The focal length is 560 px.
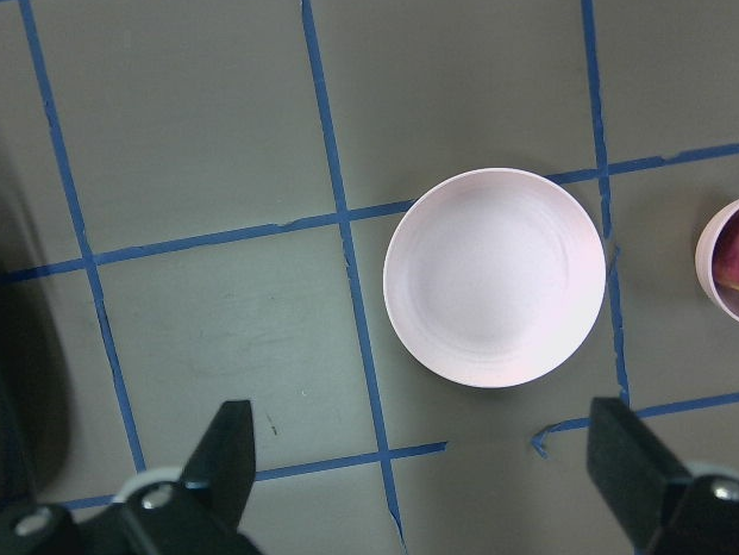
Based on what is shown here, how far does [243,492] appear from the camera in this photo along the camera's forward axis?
13.6cm

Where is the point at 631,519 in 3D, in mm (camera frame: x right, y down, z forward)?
(56, 52, 118)

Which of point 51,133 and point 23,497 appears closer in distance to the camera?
point 51,133

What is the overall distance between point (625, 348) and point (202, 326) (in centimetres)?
40.1

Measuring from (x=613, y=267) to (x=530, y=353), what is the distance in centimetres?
11.1

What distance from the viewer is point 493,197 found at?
0.495 m

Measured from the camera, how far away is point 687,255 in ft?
1.680

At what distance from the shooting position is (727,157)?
49.7 cm

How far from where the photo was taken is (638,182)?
502mm

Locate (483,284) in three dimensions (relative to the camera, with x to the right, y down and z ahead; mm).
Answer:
(106, 6, 513)

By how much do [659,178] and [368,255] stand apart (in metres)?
0.275

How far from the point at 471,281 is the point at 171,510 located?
1.435ft

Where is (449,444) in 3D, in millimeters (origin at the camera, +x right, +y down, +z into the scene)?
(78, 164, 544)

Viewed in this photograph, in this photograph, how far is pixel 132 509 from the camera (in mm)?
97

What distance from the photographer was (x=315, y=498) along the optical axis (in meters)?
0.554

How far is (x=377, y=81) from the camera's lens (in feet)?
1.606

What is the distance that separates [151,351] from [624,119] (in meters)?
0.484

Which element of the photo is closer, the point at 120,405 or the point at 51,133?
the point at 51,133

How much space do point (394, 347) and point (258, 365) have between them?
130 mm

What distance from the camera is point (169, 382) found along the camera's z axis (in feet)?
1.758
